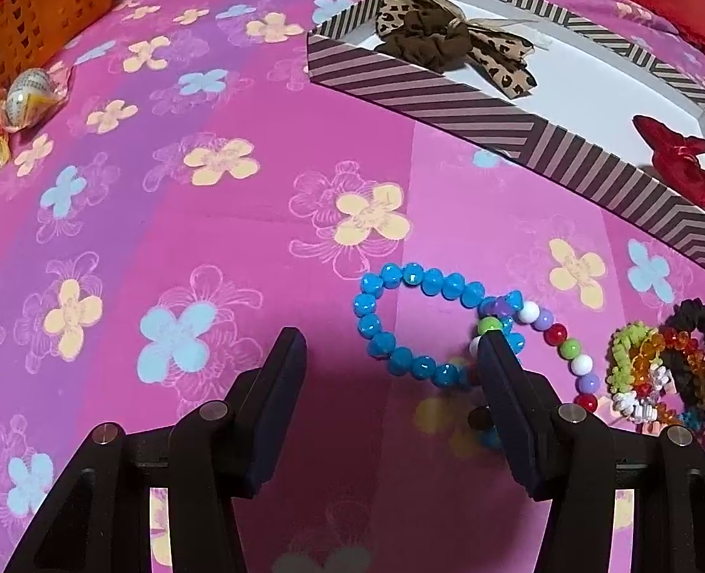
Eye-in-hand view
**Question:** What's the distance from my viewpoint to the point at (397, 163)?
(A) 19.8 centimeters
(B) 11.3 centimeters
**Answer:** (A) 19.8 centimeters

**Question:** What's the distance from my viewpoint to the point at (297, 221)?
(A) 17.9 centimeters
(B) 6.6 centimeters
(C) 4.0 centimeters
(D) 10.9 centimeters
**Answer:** (A) 17.9 centimeters

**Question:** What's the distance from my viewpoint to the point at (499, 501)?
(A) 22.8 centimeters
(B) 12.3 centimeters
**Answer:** (B) 12.3 centimeters

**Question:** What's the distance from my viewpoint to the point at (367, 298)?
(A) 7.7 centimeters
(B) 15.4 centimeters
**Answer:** (B) 15.4 centimeters

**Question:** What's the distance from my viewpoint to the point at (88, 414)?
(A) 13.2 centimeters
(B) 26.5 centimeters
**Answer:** (A) 13.2 centimeters

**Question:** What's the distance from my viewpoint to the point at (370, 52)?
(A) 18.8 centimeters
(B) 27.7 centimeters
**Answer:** (A) 18.8 centimeters

